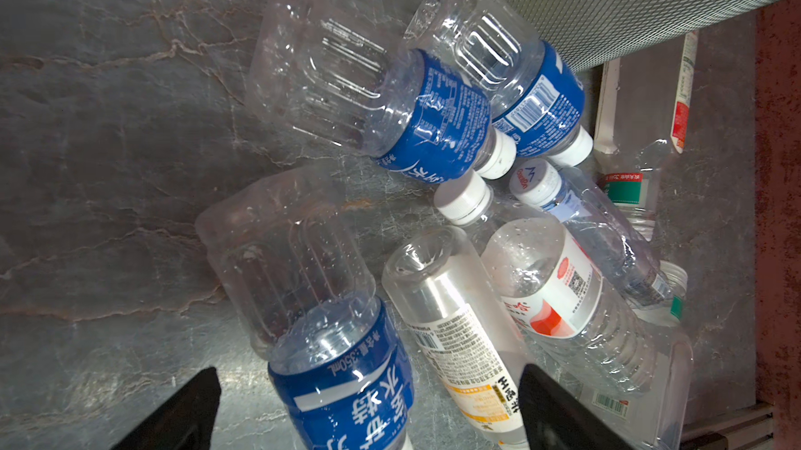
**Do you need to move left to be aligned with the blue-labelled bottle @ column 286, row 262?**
yep

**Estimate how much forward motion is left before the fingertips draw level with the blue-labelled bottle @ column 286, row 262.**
Looks like 3.8cm.

